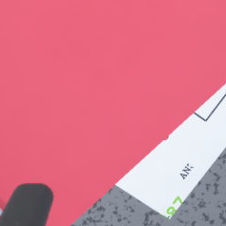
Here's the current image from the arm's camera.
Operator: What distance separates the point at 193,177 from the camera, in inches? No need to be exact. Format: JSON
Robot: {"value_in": 16}
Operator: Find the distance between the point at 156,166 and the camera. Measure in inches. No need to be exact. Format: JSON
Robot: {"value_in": 16}
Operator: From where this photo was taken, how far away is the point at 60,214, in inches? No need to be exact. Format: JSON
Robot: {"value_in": 16}
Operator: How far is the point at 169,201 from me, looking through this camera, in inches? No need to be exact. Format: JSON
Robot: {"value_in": 16}
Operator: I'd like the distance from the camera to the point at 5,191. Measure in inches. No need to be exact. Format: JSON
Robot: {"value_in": 16}
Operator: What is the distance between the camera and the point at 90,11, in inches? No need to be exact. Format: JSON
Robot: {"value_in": 14}
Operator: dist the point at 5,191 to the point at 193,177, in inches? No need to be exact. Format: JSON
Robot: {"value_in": 7}
